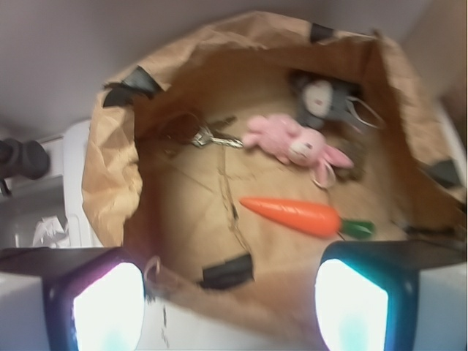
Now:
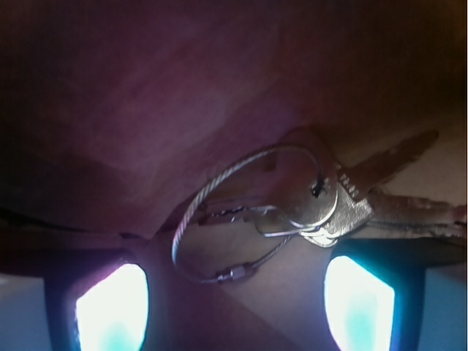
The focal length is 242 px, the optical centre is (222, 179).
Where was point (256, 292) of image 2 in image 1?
[175, 162]
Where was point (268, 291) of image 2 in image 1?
[179, 162]
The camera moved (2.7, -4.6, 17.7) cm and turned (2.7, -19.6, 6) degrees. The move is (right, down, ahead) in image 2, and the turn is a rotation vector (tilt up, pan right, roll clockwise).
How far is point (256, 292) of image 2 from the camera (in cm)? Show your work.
In image 1: (175, 162)
Lens distortion: small
Without the rotation = (175, 162) rotated by (-2.7, 19.6, -6) degrees = (258, 174)
Parallax in y = 174 − 292 = -118 px
Pixels from centre = 174 − 179 = -5 px
Depth = (focal length × move down − pixels from centre × move ahead) / parallax = (242 × (-4.6) − (-5) × 17.7) / (-118) = (-1113.2 − (-88.5)) / (-118) = -1024.7 / (-118) = 8.7 cm
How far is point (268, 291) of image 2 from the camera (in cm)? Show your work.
In image 1: (179, 162)
Lens distortion: small
Without the rotation = (179, 162) rotated by (-2.7, 19.6, -6) degrees = (262, 174)
Parallax in y = 174 − 291 = -117 px
Pixels from centre = 174 − 179 = -5 px
Depth = (focal length × move down − pixels from centre × move ahead) / parallax = (242 × (-4.6) − (-5) × 17.7) / (-117) = (-1113.2 − (-88.5)) / (-117) = -1024.7 / (-117) = 8.8 cm
